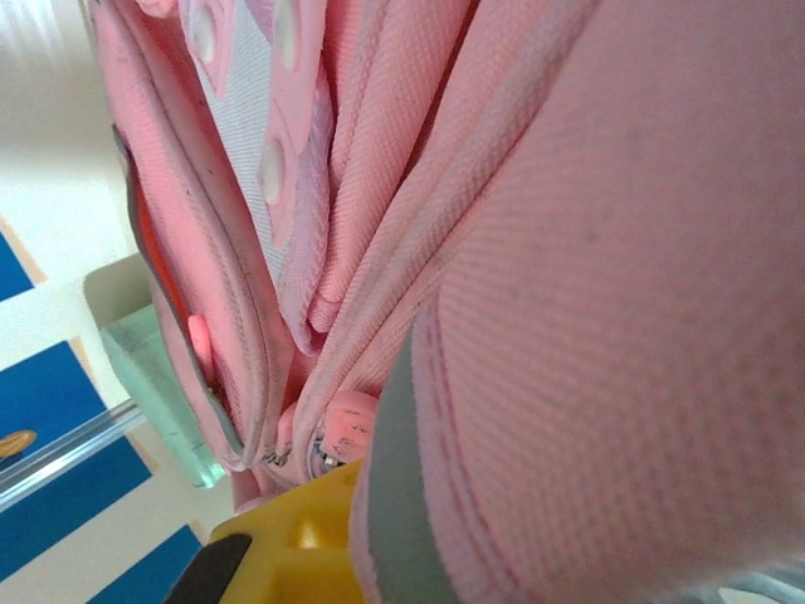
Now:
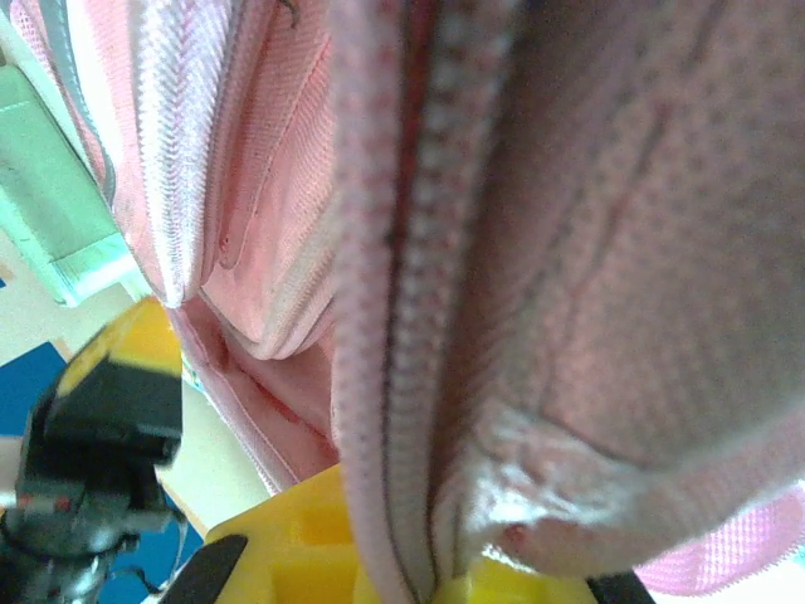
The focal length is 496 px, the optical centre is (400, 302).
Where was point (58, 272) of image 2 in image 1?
[198, 458]
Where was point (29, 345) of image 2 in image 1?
[171, 530]
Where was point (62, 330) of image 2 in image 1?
[197, 512]
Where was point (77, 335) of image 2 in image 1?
[209, 516]
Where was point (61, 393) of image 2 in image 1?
hidden
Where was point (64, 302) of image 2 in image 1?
[203, 484]
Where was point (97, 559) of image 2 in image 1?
out of view
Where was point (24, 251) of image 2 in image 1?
[171, 443]
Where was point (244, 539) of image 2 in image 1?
on the gripper
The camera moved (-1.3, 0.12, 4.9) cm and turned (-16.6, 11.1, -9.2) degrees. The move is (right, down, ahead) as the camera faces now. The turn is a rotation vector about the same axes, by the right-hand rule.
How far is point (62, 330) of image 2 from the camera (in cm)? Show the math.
In image 1: (197, 512)
Lens distortion: small
With the camera's turn undone = (197, 512) rotated by (16.6, -11.1, 9.2) degrees = (71, 327)
Shift in x = 71 − 62 = 9 px, too small to triangulate
Estimated depth ≈ 78.3 cm
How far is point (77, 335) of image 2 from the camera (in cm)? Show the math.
In image 1: (209, 516)
Lens distortion: small
With the camera's turn undone = (209, 516) rotated by (16.6, -11.1, 9.2) degrees = (85, 333)
Shift in x = 85 − 77 = 8 px, too small to triangulate
Estimated depth ≈ 79.0 cm
